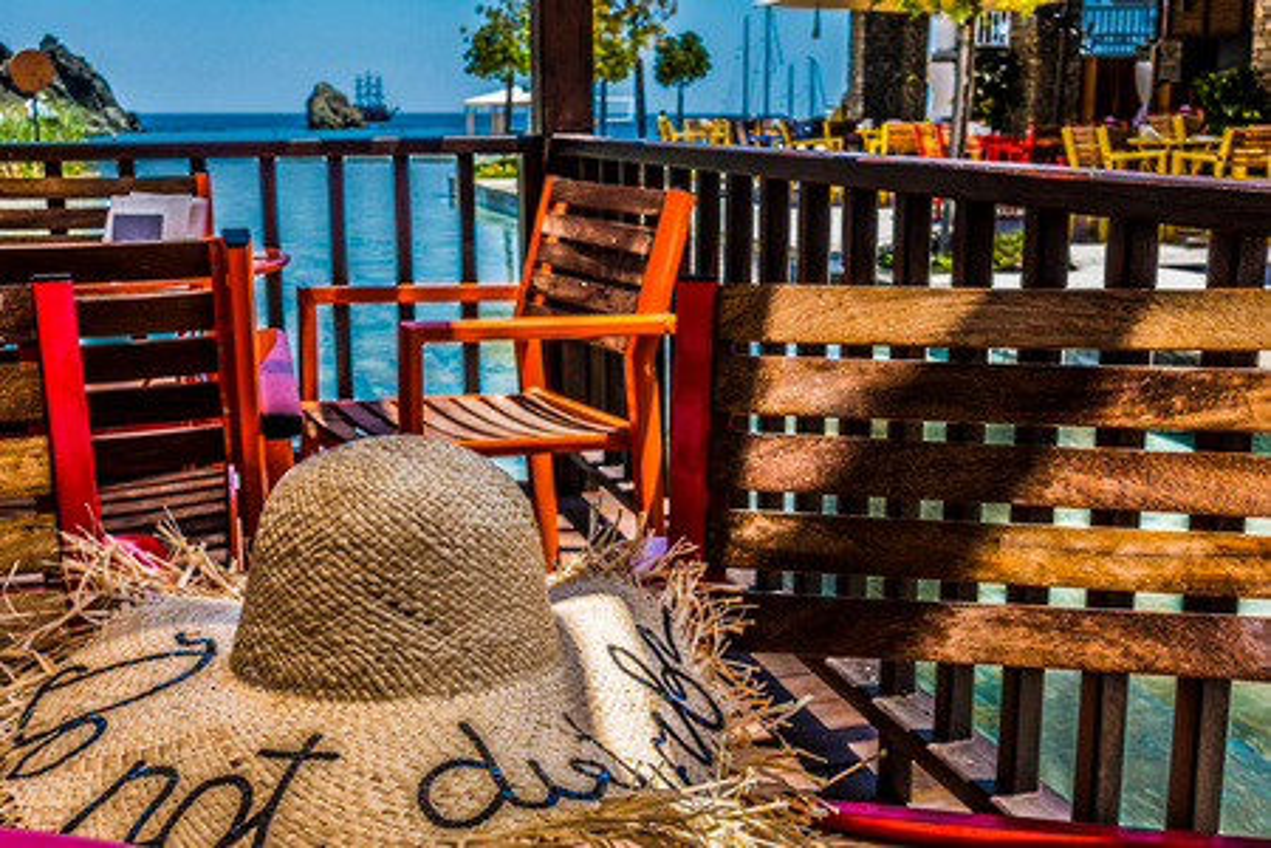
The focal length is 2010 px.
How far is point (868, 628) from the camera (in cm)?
247.4
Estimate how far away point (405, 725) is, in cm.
204.2
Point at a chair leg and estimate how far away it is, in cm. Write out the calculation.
Pixel: (543, 504)
Opposite edges: (538, 453), (552, 569)
Apparent size = √((552 − 538)² + (569 − 453)²) = 117 px
Real size ≈ 22.1 cm
Depth = focal length × real size / apparent size = 2010 × 22.1 / 117 = 379.7 cm
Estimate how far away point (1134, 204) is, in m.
2.61
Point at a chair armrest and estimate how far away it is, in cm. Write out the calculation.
Pixel: (538, 329)
Opposite edges: (399, 334), (673, 323)
Apparent size = √((673 − 399)² + (334 − 323)²) = 274 px
Real size ≈ 44.9 cm
Depth = focal length × real size / apparent size = 2010 × 44.9 / 274 = 329.4 cm
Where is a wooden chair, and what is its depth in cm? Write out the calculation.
Pixel: (549, 306)
Opposite edges: (306, 450), (682, 252)
Apparent size = √((682 − 306)² + (450 − 252)²) = 425 px
Real size ≈ 76.8 cm
Depth = focal length × real size / apparent size = 2010 × 76.8 / 425 = 363.2 cm
